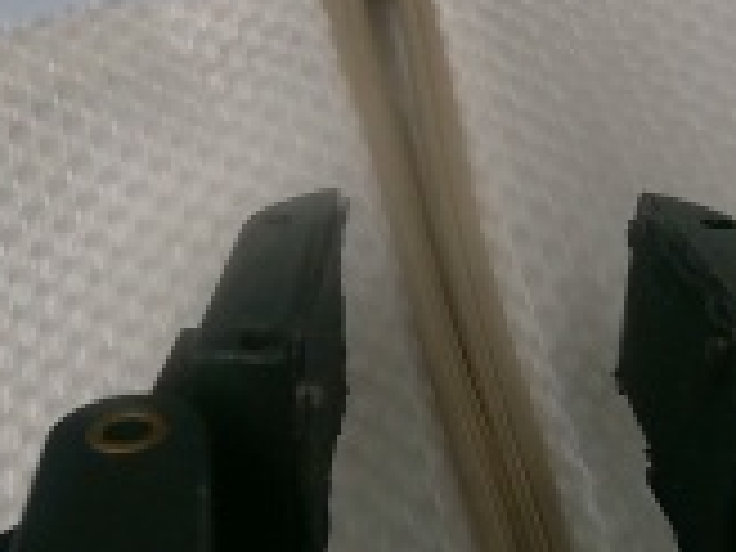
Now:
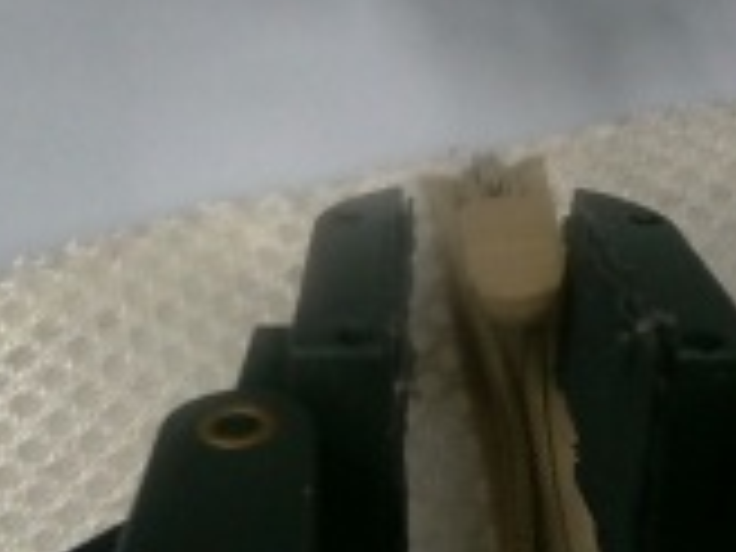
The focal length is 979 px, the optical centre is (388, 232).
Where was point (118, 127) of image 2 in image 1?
out of view
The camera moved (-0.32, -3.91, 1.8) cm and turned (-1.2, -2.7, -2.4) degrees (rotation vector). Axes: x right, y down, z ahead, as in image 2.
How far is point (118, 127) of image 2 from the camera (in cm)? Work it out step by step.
In image 1: out of view, so can't triangulate
Depth by eye ≈ 13.4 cm
